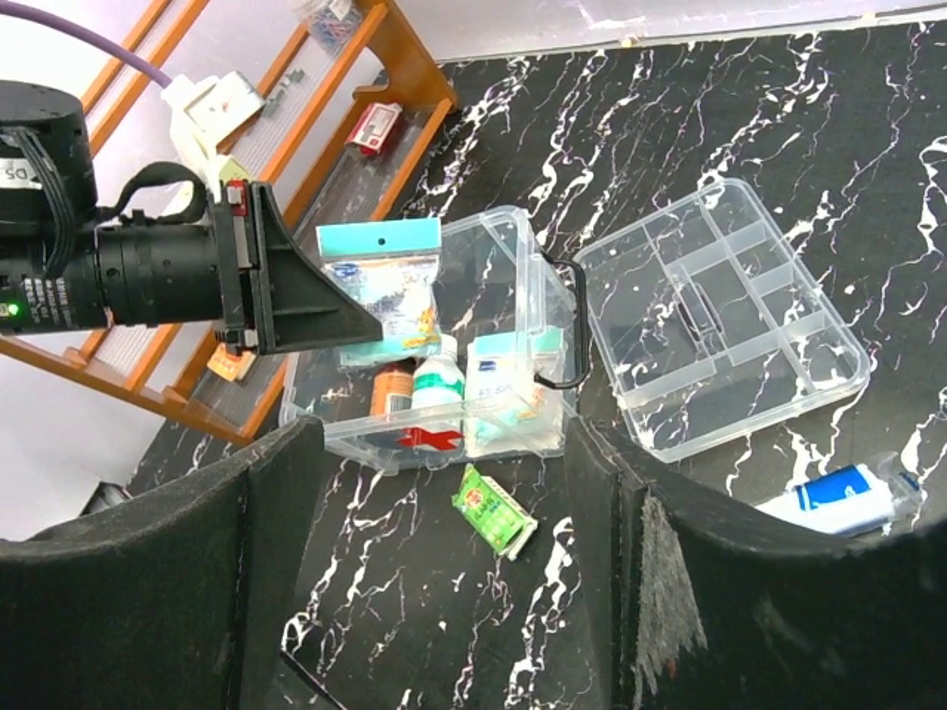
Input: If someone looks at a mirrored copy of this photo, which side, left or right, should they search for the lid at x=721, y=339?
A) right
B) left
Output: B) left
Input: Which sideways direction, left or right, would bring the gripper nearer to the lid as the camera sees it?
A) right
B) left
Output: A) right
